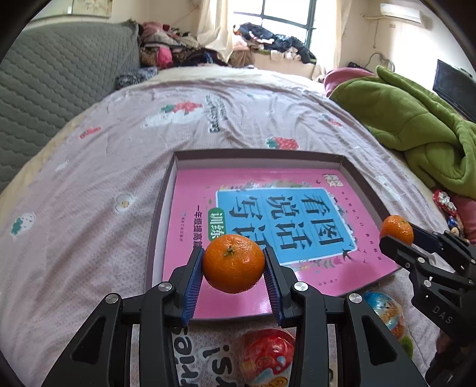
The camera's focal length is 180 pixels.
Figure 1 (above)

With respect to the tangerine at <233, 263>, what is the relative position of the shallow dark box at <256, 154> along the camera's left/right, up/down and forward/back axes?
right: 0.034 m, up: 0.109 m and forward: 0.183 m

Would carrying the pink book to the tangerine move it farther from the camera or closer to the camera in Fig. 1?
closer

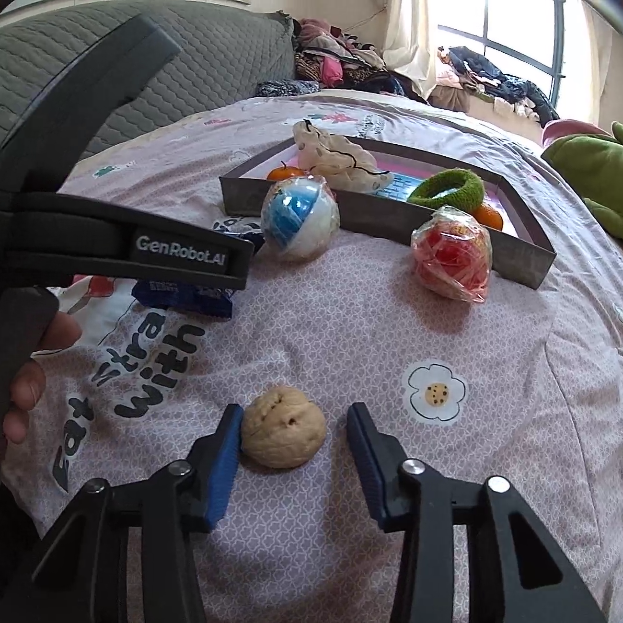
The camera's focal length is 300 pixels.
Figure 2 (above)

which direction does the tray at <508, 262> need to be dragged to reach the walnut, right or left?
left

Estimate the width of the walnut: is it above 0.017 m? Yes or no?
yes

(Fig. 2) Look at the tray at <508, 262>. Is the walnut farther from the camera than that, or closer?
closer

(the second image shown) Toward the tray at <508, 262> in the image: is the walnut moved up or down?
up

